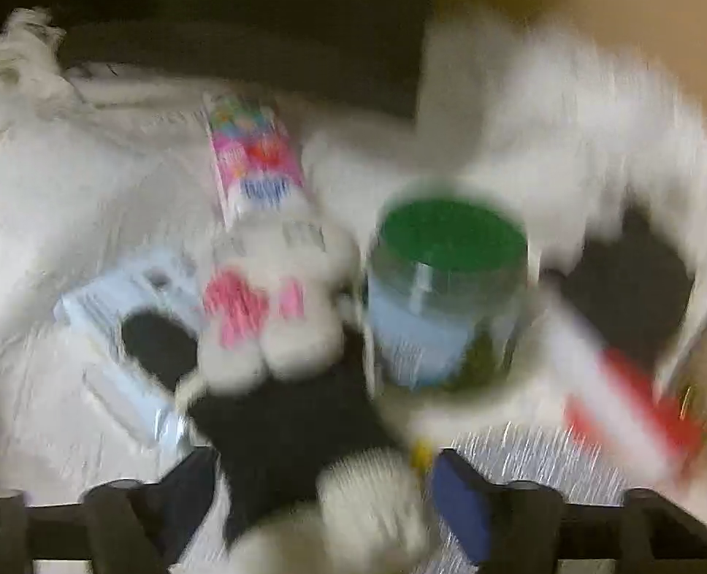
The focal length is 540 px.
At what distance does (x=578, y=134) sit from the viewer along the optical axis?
329 mm

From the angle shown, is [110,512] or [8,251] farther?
[8,251]

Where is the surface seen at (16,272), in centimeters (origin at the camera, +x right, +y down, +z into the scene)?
(-20.6, -1.3, 28.7)

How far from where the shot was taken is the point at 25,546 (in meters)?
0.061

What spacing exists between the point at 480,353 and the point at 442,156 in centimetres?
17.7

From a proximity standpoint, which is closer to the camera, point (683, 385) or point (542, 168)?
point (683, 385)

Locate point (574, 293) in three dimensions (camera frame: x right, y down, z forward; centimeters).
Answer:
(11.6, 0.2, 27.0)

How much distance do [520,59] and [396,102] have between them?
10.9cm

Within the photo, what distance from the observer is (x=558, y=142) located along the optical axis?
13.24 inches

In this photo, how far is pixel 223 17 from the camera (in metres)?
0.341

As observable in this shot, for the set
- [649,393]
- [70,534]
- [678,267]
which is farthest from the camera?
[678,267]

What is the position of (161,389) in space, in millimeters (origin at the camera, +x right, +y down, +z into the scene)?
(-96, 51, 257)

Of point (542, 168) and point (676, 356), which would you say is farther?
point (542, 168)

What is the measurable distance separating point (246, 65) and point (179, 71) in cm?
7.5

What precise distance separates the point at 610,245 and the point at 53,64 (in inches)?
20.25

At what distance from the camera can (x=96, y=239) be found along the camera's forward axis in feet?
1.022

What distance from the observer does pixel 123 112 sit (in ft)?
1.451

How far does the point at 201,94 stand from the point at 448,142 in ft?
0.680

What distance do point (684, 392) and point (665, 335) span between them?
4.8 centimetres

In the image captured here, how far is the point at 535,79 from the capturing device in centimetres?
34.1

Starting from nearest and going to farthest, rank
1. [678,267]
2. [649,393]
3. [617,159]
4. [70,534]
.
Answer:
[70,534] < [649,393] < [678,267] < [617,159]

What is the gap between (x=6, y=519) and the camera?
6.7cm

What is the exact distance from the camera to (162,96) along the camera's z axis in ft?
1.419
